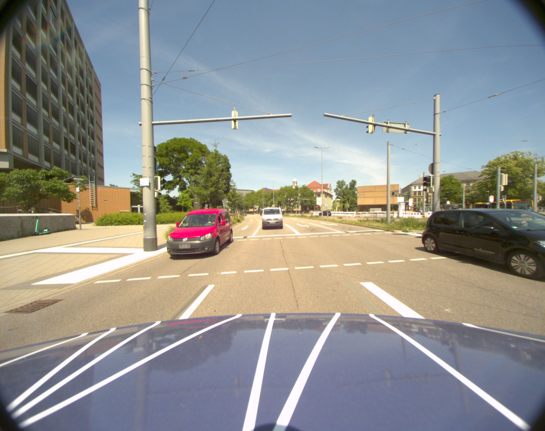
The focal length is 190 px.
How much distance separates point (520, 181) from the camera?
202ft

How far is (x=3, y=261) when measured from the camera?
6530 millimetres

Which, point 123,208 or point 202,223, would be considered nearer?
point 202,223

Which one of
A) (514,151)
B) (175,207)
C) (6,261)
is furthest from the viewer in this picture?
(514,151)

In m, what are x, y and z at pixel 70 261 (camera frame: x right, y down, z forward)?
(-7.14, 1.55, 6.72)

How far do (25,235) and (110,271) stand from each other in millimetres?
10772

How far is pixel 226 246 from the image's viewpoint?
9530mm

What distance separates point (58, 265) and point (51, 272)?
2.84 feet

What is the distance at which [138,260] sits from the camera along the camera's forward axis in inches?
280

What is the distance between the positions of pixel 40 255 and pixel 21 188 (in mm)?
19537

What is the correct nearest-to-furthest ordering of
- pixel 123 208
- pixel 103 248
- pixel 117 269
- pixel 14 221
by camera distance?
pixel 117 269, pixel 103 248, pixel 14 221, pixel 123 208

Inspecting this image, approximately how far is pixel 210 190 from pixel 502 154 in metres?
99.3

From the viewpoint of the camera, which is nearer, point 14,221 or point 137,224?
point 14,221

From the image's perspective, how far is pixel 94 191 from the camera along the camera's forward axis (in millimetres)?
25736

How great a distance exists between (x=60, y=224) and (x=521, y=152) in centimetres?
11295

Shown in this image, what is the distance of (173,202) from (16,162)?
3011 cm

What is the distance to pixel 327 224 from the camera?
21283 mm

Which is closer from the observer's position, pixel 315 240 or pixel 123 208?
pixel 315 240

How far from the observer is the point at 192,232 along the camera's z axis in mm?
7162

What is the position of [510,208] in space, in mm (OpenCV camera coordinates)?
(39932, -1518, 32274)

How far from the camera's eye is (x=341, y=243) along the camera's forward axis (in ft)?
30.9

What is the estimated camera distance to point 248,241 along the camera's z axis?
1100cm

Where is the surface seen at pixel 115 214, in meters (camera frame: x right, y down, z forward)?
(-19.66, -0.43, 23.77)
